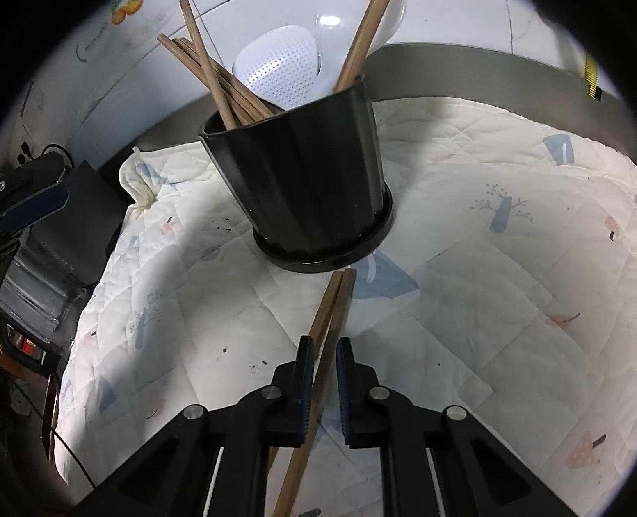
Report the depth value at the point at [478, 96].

Approximately 0.182m.

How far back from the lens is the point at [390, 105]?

Somewhere near 0.217m.

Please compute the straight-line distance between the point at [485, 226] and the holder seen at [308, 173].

Looks like 0.135m.

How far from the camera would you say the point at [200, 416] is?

The point at [200, 416] sits about 0.060m away.

